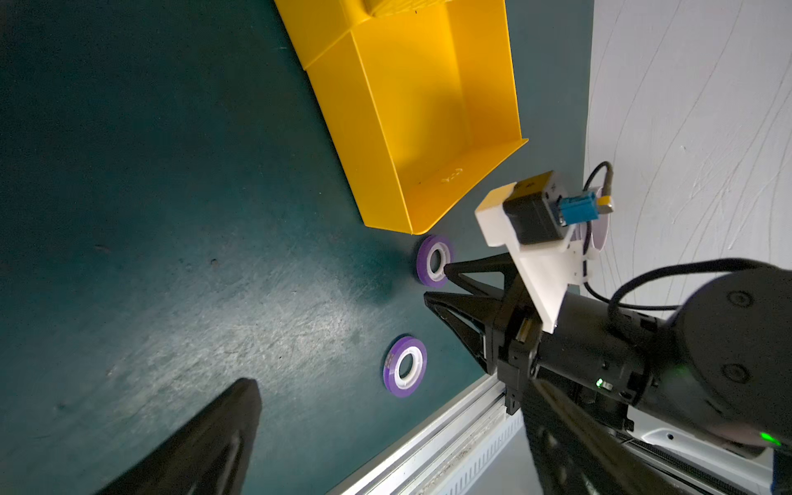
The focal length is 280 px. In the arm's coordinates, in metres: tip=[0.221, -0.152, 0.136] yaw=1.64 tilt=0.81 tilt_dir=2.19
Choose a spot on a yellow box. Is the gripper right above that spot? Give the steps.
Yellow box: at (411, 74)
Where the gripper would land: (271, 308)
Error right in the picture ≈ 0.123 m
Error up in the picture ≈ 0.176 m
Picture right, in the arm's axes = (cos(yaw), sin(yaw)) = (cos(1.64), sin(1.64)) = (-0.069, 0.998)
Picture up, in the arm's axes = (-sin(yaw), cos(yaw)) = (-0.998, -0.069)
Move = error right × picture right + error up × picture up = 0.123 × (-0.069, 0.998) + 0.176 × (-0.998, -0.069) = (-0.184, 0.111) m
Goal = tip + move = (0.221, -0.152) + (-0.184, 0.111) = (0.037, -0.041) m
Distance to move = √((-0.184)² + 0.111²) = 0.215 m
Lined up (within 0.02 m)? 0.215 ≥ 0.02, so no
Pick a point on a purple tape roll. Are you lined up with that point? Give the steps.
Purple tape roll: at (408, 346)
Where the gripper would land: (271, 308)
Error right in the picture ≈ 0.126 m
Error up in the picture ≈ -0.062 m
Picture right, in the arm's axes = (cos(yaw), sin(yaw)) = (cos(1.64), sin(1.64)) = (-0.069, 0.998)
Picture up, in the arm's axes = (-sin(yaw), cos(yaw)) = (-0.998, -0.069)
Move = error right × picture right + error up × picture up = 0.126 × (-0.069, 0.998) + (-0.062) × (-0.998, -0.069) = (0.053, 0.130) m
Goal = tip + move = (0.221, -0.152) + (0.053, 0.130) = (0.274, -0.022) m
Distance to move = √(0.053² + 0.130²) = 0.140 m
Lined up (within 0.02 m)? 0.140 ≥ 0.02, so no
